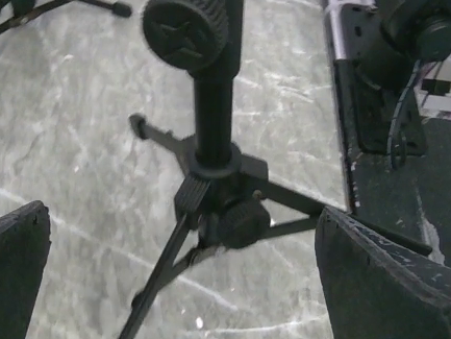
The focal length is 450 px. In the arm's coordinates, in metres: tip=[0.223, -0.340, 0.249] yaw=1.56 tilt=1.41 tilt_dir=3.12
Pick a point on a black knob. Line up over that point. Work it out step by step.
Black knob: at (184, 13)
Spot straight below the gripper: (168, 331)
Error right in the picture ~ -0.003 m
Error up in the picture ~ 0.028 m
Picture right, in the arm's axes = (cos(yaw), sin(yaw)) = (cos(1.56), sin(1.56)) = (0.011, 1.000)
Picture up, in the arm's axes = (-sin(yaw), cos(yaw)) = (-1.000, 0.011)
Move = error right * picture right + error up * picture up = -0.003 * (0.011, 1.000) + 0.028 * (-1.000, 0.011) = (-0.028, -0.003) m
Target = tip + move = (0.223, -0.340) + (-0.028, -0.003) = (0.195, -0.343) m
Length of the move = sqrt((-0.028)**2 + (-0.003)**2) = 0.028 m
Lined up to begin with (within 0.02 m)? 0.028 >= 0.02, so no
